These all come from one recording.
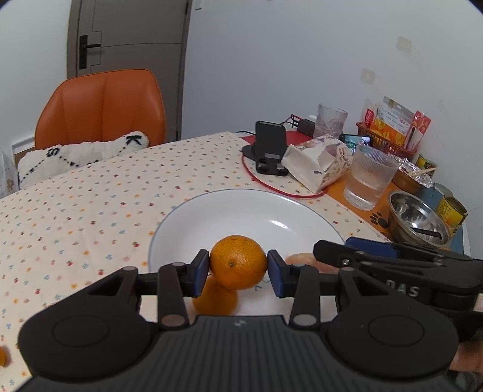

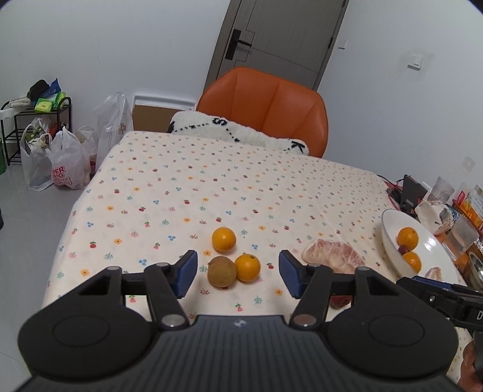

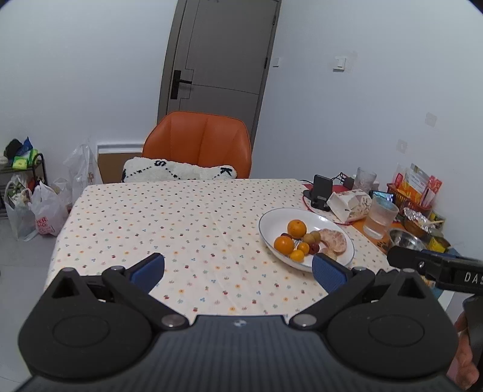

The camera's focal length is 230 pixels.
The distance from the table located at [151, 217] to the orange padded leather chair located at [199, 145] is 23.5 inches.
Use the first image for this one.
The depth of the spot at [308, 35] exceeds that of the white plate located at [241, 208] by 17.6 inches.
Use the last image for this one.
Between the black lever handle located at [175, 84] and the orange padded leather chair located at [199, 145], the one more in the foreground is the orange padded leather chair.
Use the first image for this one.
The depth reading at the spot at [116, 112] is 24.0 inches.
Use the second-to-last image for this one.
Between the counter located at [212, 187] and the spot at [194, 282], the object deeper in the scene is the counter located at [212, 187].
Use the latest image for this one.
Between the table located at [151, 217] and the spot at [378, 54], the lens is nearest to the table located at [151, 217].
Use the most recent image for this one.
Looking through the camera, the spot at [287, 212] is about 20.5 inches away.
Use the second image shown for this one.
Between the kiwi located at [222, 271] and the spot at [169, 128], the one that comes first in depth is the kiwi located at [222, 271].
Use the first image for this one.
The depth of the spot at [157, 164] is 15.9 inches.
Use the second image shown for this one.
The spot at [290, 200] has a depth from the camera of 13.7 inches.
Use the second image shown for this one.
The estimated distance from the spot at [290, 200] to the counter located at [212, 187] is 4.9 inches.
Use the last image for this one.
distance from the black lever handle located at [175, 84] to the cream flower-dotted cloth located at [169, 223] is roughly 58.6 inches
